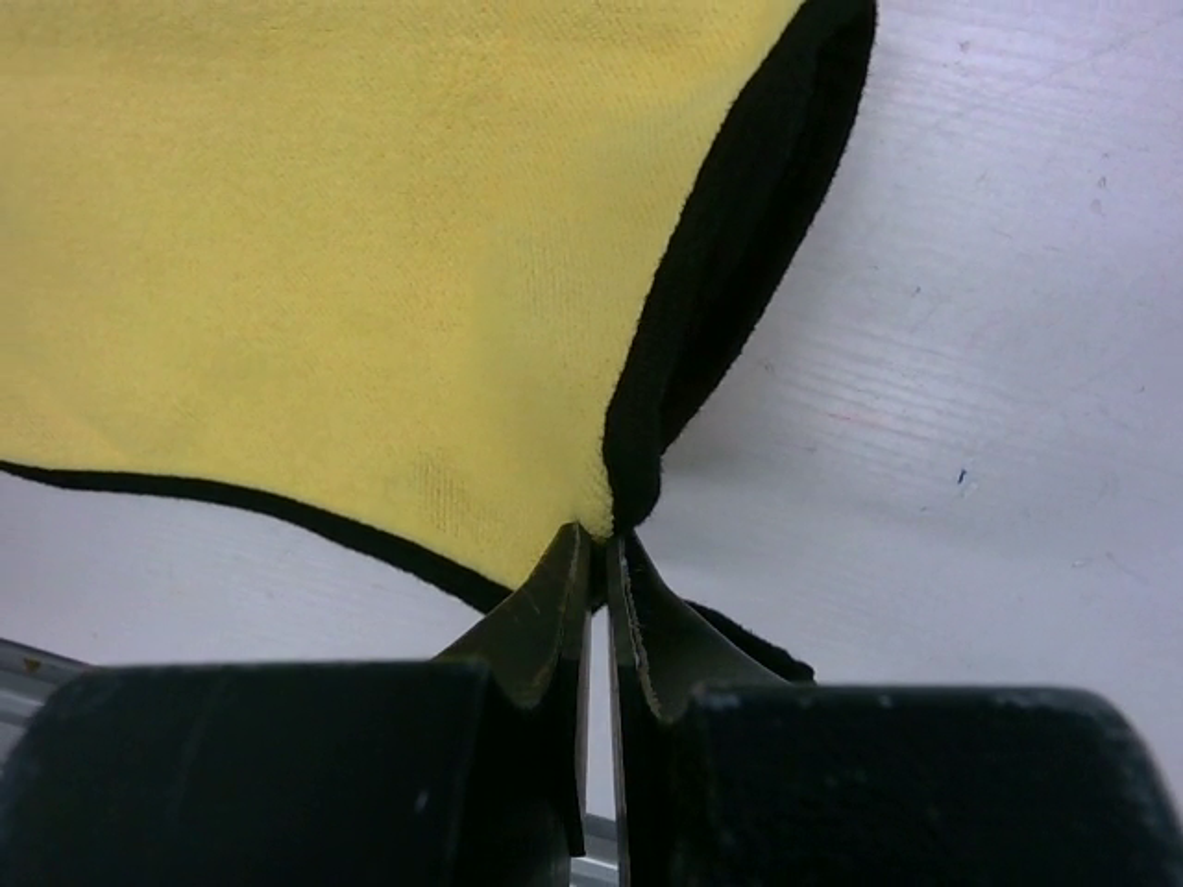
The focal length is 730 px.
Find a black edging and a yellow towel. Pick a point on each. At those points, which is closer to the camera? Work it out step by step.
Black edging: pixel (769, 165), depth: about 16.8 cm
Yellow towel: pixel (392, 276), depth: about 19.5 cm
Compare the depths: 16.8 < 19.5
Answer: black edging
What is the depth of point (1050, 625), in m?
0.208
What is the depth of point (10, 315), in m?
0.216
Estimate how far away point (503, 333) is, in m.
0.198
